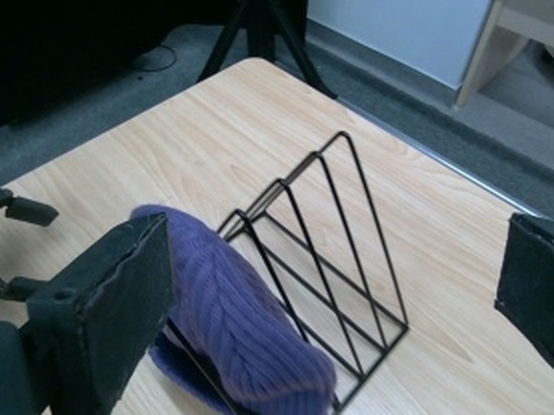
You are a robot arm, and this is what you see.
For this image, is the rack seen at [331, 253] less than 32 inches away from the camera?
Yep
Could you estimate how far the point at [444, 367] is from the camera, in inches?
13.1 inches
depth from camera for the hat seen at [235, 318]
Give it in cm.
19.8 centimeters
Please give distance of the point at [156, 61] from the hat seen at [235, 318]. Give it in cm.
171.9 centimeters
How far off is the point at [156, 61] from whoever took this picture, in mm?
1707 millimeters
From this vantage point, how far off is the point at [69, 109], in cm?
152.4 centimeters
